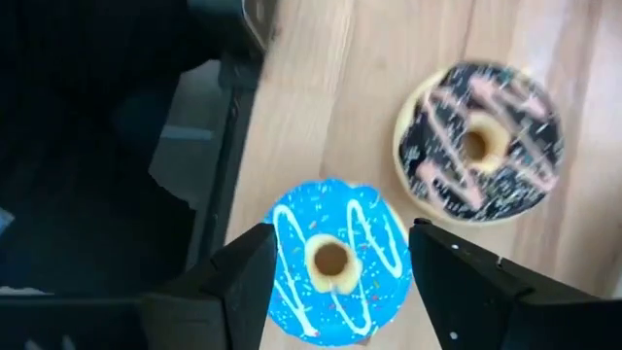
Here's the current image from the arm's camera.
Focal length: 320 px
Operator: With a horizontal ruler's zero at the left edge of the photo, which has the larger reading, the blue frosted donut at column 337, row 209 or the chocolate donut at column 478, row 141?
Robot: The chocolate donut
Operator: A hand sweeping in sideways from the right side of the frame would come level with which one first, the chocolate donut at column 478, row 141 or the blue frosted donut at column 337, row 209?
Robot: The chocolate donut
